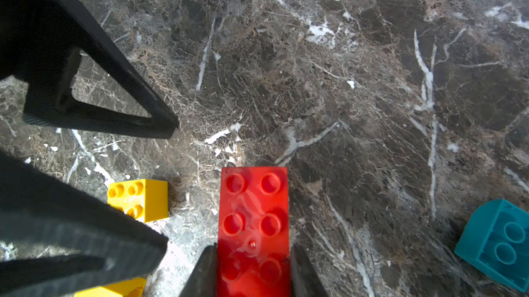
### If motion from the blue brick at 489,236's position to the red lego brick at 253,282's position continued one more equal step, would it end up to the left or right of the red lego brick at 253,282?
left

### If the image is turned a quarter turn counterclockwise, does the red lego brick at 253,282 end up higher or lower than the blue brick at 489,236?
lower

